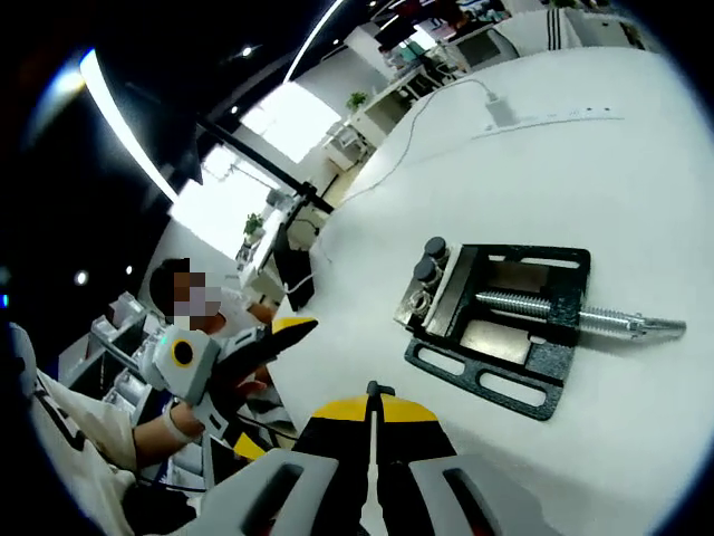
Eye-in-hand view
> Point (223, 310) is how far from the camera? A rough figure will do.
0.8 m
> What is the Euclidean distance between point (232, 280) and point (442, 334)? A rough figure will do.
4.3 m
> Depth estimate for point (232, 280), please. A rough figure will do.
3.7 m
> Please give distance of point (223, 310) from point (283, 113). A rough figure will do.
4.3 m
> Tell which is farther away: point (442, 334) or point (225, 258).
Point (225, 258)
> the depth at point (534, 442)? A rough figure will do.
0.1 m
